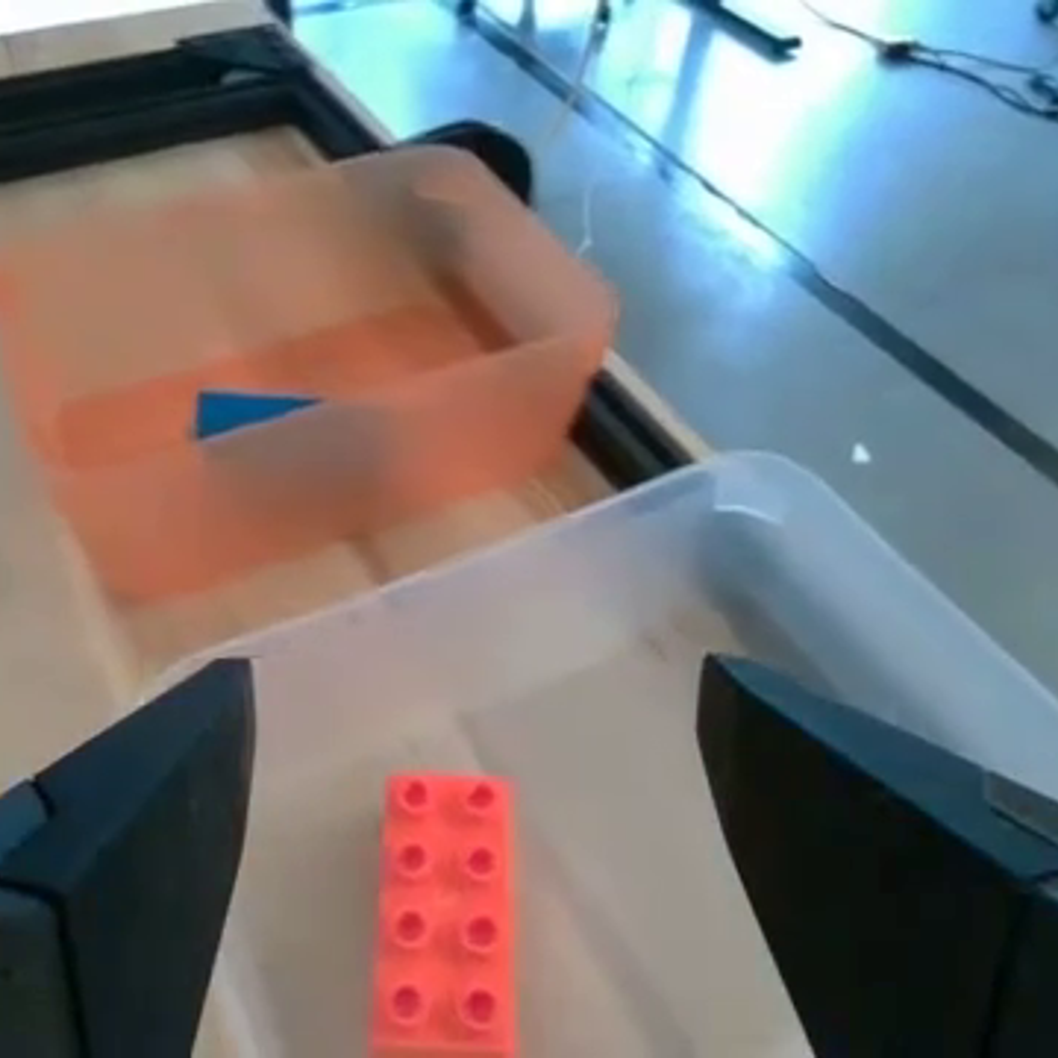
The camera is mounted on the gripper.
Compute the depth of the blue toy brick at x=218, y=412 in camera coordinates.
0.311 metres
